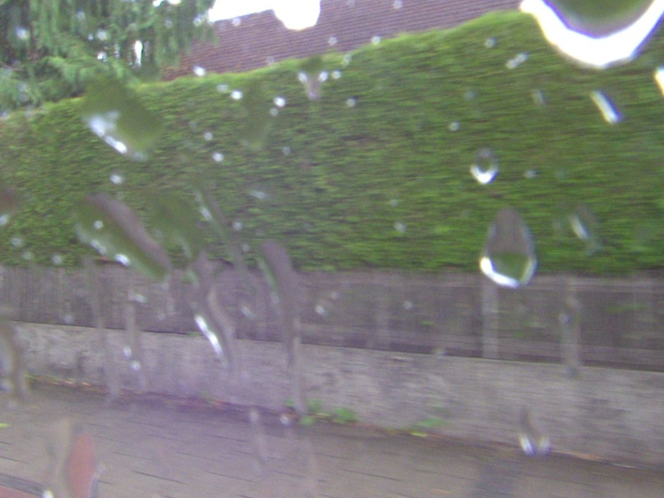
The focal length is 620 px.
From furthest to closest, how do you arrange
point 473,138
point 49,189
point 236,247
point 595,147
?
point 49,189
point 236,247
point 473,138
point 595,147

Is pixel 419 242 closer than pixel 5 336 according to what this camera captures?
Yes

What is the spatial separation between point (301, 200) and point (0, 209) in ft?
11.4

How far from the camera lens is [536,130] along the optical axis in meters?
3.92

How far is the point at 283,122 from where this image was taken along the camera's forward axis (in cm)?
463

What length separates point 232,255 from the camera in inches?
189

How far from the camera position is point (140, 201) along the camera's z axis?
5110 millimetres

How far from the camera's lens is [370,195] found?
4316mm

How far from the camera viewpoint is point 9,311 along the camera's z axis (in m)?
6.01

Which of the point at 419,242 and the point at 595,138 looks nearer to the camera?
the point at 595,138

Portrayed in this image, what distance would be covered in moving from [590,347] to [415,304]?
1.07m

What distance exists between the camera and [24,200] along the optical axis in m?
5.81

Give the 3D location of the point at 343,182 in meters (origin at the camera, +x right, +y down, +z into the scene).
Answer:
(0.07, -0.45, 4.39)

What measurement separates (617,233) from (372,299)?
1.55 metres

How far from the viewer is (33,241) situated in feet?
18.9

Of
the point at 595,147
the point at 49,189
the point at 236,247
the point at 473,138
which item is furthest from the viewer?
the point at 49,189

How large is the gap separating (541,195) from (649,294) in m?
0.80

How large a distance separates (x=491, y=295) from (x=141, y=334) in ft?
9.59

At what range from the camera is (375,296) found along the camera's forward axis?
14.5 ft

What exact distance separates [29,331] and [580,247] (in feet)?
16.1

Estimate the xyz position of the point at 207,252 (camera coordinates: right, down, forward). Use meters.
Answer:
(-1.02, 0.03, 4.95)

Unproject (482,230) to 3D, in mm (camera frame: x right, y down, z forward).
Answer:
(931, -115, 4051)

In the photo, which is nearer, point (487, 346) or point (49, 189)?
point (487, 346)
